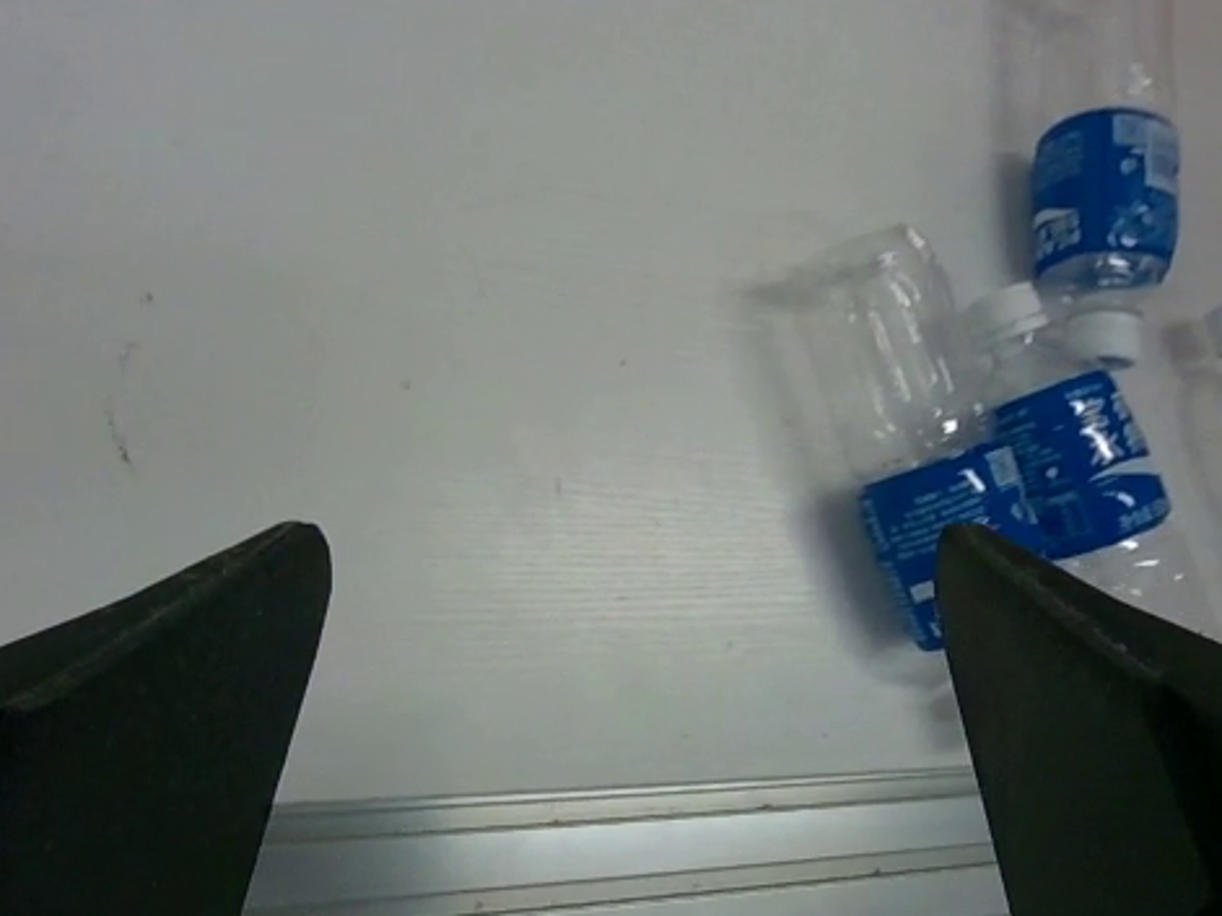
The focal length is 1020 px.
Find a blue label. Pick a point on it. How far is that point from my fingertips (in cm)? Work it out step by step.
Where the fingertips would meet: pixel (628, 546), depth ≈ 14.9 cm
Blue label: pixel (1072, 434), depth ≈ 40.2 cm
Ahead = object depth - fingertip depth = 40.2 - 14.9 = 25.3 cm
Right of the fingertips ≈ 16.7 cm
Down from the fingertips ≈ -1.6 cm
Straight-line distance = √(ahead² + right² + down²) = √(25.3² + 16.7² + (-1.6)²) = 30.4 cm
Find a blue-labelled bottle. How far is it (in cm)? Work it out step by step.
Location: (878, 323)
Edge pixels: (849, 462), (982, 412)
Apparent size = √((982 - 849)² + (462 - 412)²) = 142 px
True size ≈ 5.9 cm
Distance = focal length × true size / apparent size = 1020 × 5.9 / 142 = 42.4 cm
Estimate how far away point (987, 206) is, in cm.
48.6
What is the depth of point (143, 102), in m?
0.359
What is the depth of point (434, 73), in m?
0.401
